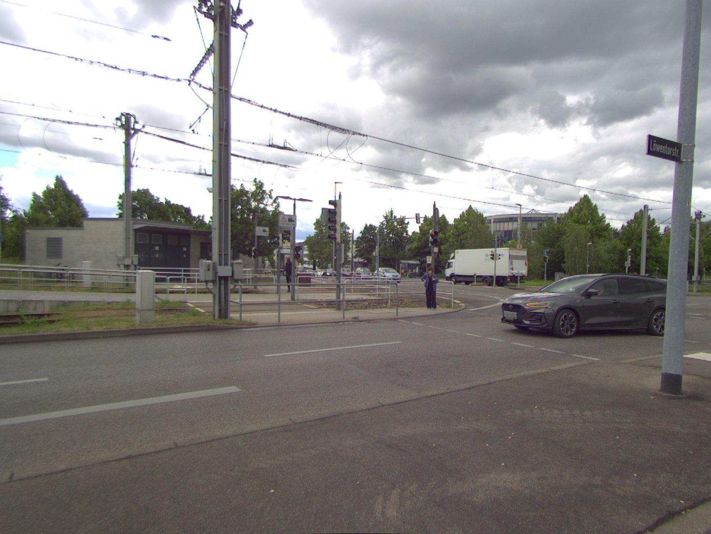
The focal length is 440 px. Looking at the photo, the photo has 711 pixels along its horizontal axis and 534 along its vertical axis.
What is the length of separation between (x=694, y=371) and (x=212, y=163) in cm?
1060

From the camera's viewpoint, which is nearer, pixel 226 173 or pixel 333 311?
pixel 226 173

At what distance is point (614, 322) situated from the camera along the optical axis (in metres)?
10.5

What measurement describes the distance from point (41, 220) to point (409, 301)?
104 ft

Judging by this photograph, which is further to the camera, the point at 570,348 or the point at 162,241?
the point at 162,241

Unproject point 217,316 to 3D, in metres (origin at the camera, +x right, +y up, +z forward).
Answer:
(-3.36, -1.16, 10.70)

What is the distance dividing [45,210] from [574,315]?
46087 millimetres

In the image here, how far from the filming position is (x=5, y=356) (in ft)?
22.2

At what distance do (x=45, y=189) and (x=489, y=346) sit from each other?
46.3m

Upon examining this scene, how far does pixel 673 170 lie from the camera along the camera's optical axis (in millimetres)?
4938

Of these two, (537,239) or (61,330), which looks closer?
(61,330)

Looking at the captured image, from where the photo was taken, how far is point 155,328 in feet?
31.1

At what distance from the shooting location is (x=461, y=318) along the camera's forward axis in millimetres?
12515

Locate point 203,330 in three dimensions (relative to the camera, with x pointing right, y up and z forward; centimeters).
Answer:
(-337, -135, 971)

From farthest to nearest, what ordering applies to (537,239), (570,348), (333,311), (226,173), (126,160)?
1. (537,239)
2. (126,160)
3. (333,311)
4. (226,173)
5. (570,348)

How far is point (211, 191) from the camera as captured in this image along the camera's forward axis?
11.2 m

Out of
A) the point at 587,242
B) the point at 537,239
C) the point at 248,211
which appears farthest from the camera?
the point at 537,239

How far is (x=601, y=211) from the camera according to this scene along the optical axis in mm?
65603

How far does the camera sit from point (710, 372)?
6.35 metres

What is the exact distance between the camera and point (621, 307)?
1047cm

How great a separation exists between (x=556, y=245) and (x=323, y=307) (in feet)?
187

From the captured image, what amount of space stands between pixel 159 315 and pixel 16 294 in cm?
590

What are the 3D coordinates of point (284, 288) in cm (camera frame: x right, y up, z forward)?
(-384, -113, 2382)
